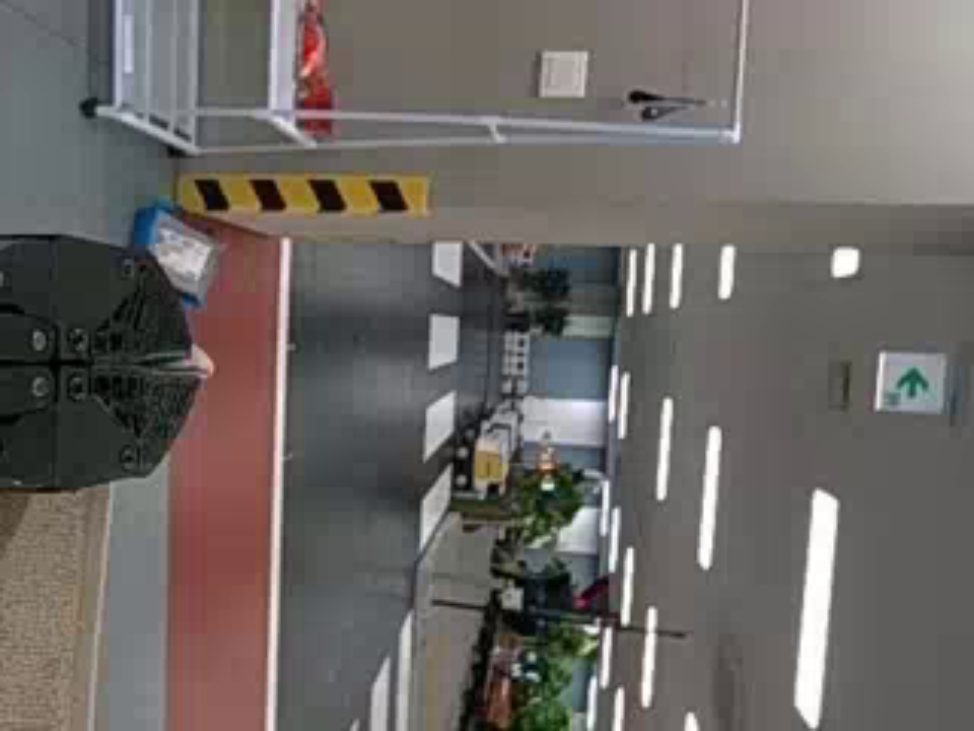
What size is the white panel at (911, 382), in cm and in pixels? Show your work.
Physical span ≈ 23.1 cm
Edge pixels: (911, 351), (911, 412)
Span in pixels = 412 - 351 = 61 px
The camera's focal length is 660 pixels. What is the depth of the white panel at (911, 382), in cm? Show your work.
Depth = focal length × physical span / span in pixels = 660 × 23.1 / 61 = 249.9 cm
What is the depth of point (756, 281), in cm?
501.8
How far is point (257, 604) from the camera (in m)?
2.888
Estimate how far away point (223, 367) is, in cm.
246.4
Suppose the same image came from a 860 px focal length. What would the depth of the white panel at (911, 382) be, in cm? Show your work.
Depth = focal length × physical span / span in pixels = 860 × 23.1 / 61 = 325.7 cm
